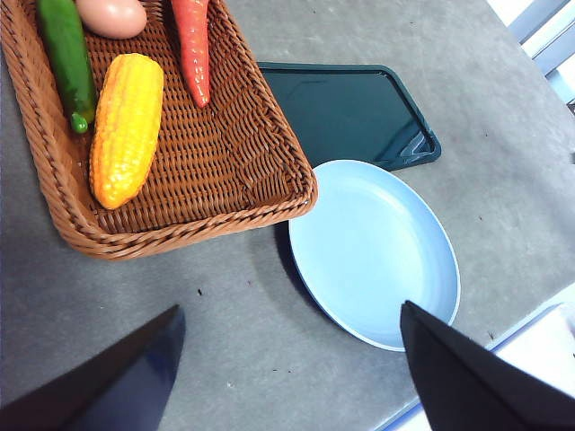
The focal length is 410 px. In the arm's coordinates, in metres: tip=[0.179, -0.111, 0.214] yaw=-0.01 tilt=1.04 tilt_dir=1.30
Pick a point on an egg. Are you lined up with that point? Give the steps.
Egg: pixel (111, 15)
Where the gripper would land if lowered straight down: (172, 423)
Error right in the image ≈ -0.117 m
Error up in the image ≈ 0.305 m
Image right, in the arm's axes = (cos(yaw), sin(yaw)) = (cos(-0.01), sin(-0.01)) = (1.000, -0.010)
Image up, in the arm's axes = (-sin(yaw), cos(yaw)) = (0.010, 1.000)
Move = error right · image right + error up · image up = -0.117 · (1.000, -0.010) + 0.305 · (0.010, 1.000) = (-0.114, 0.306) m
New position = tip + move = (0.179, -0.111) + (-0.114, 0.306) = (0.065, 0.195) m
Distance to move = √((-0.114)² + 0.306²) = 0.327 m
Lined up (within 0.02 m)? 0.327 ≥ 0.02, so no
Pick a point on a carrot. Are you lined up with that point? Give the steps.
Carrot: pixel (191, 45)
Where the gripper would land if lowered straight down: (172, 423)
Error right in the image ≈ -0.047 m, after correcting for the viewing angle (in raw pixels, the point is right of the landing spot)
Error up in the image ≈ 0.306 m
Image right, in the arm's axes = (cos(yaw), sin(yaw)) = (cos(-0.01), sin(-0.01)) = (1.000, -0.010)
Image up, in the arm's axes = (-sin(yaw), cos(yaw)) = (0.010, 1.000)
Move = error right · image right + error up · image up = -0.047 · (1.000, -0.010) + 0.306 · (0.010, 1.000) = (-0.044, 0.306) m
New position = tip + move = (0.179, -0.111) + (-0.044, 0.306) = (0.135, 0.195) m
Distance to move = √((-0.044)² + 0.306²) = 0.309 m
Lined up (within 0.02 m)? 0.309 ≥ 0.02, so no
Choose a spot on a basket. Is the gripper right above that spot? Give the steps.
Basket: pixel (260, 153)
Where the gripper would land if lowered straight down: (172, 423)
Error right in the image ≈ 0.033 m
Error up in the image ≈ 0.216 m
Image right, in the arm's axes = (cos(yaw), sin(yaw)) = (cos(-0.01), sin(-0.01)) = (1.000, -0.010)
Image up, in the arm's axes = (-sin(yaw), cos(yaw)) = (0.010, 1.000)
Move = error right · image right + error up · image up = 0.033 · (1.000, -0.010) + 0.216 · (0.010, 1.000) = (0.035, 0.216) m
New position = tip + move = (0.179, -0.111) + (0.035, 0.216) = (0.214, 0.105) m
Distance to move = √(0.035² + 0.216²) = 0.219 m
Lined up (within 0.02 m)? 0.219 ≥ 0.02, so no
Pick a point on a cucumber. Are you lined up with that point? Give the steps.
Cucumber: pixel (67, 58)
Where the gripper would land if lowered straight down: (172, 423)
Error right in the image ≈ -0.134 m
Error up in the image ≈ 0.244 m
Image right, in the arm's axes = (cos(yaw), sin(yaw)) = (cos(-0.01), sin(-0.01)) = (1.000, -0.010)
Image up, in the arm's axes = (-sin(yaw), cos(yaw)) = (0.010, 1.000)
Move = error right · image right + error up · image up = -0.134 · (1.000, -0.010) + 0.244 · (0.010, 1.000) = (-0.132, 0.245) m
New position = tip + move = (0.179, -0.111) + (-0.132, 0.245) = (0.047, 0.134) m
Distance to move = √((-0.132)² + 0.245²) = 0.278 m
Lined up (within 0.02 m)? 0.278 ≥ 0.02, so no
